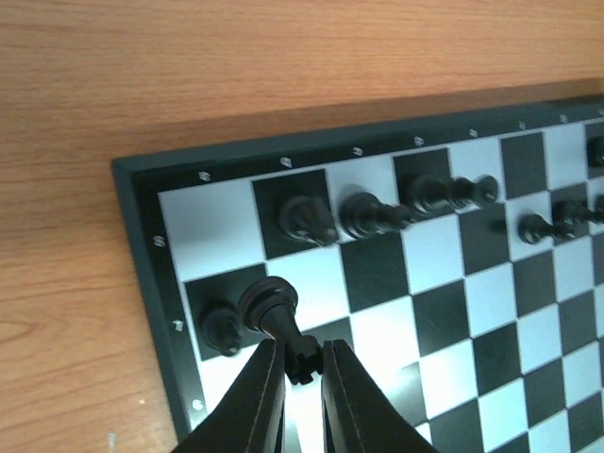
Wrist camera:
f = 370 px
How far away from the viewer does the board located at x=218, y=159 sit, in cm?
13.4 centimeters.
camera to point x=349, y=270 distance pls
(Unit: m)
0.156 meters.
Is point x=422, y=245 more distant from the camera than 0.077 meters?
Yes.
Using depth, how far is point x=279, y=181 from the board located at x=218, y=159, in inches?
1.0 inches.
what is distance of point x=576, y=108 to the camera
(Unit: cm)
19.9 centimeters.
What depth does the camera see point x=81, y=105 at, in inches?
5.2 inches.
